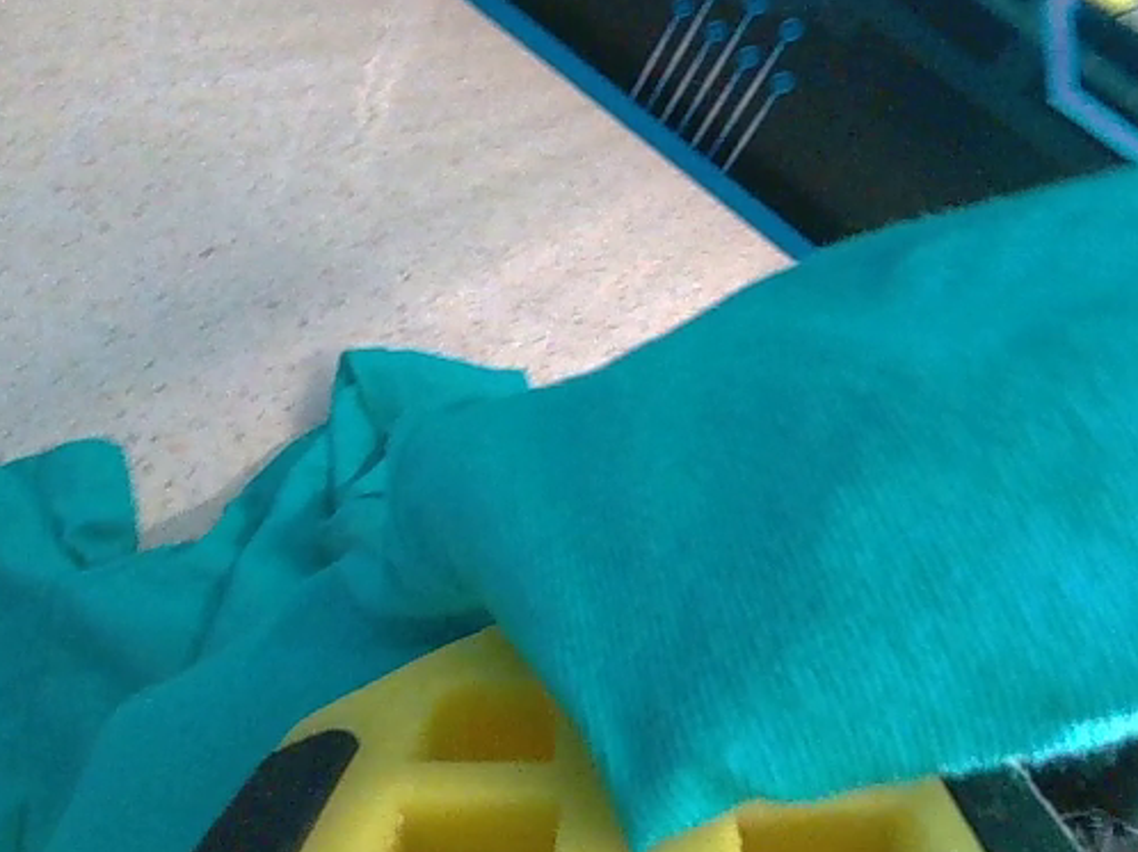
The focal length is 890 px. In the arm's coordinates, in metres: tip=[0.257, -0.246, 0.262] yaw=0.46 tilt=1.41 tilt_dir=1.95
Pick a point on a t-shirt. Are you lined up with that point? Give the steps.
T-shirt: pixel (926, 521)
Where the gripper would land if lowered straight down: (640, 640)
Gap right in the image ≈ 0.000 m
Gap up in the image ≈ -0.016 m (as if seen from straight overhead; perspective puts the point's pixel above the landing spot)
Image right, in the arm's axes = (cos(yaw), sin(yaw)) = (cos(0.46), sin(0.46)) = (0.896, 0.444)
Image up, in the arm's axes = (-sin(yaw), cos(yaw)) = (-0.444, 0.896)
Move = gap right × image right + gap up × image up = 0.000 × (0.896, 0.444) + (-0.016) × (-0.444, 0.896) = (0.007, -0.014) m
New position = tip + move = (0.257, -0.246) + (0.007, -0.014) = (0.264, -0.260) m
Length of the move = √(0.007² + (-0.014)²) = 0.016 m
Lined up (within 0.02 m)? 0.016 < 0.02, so yes
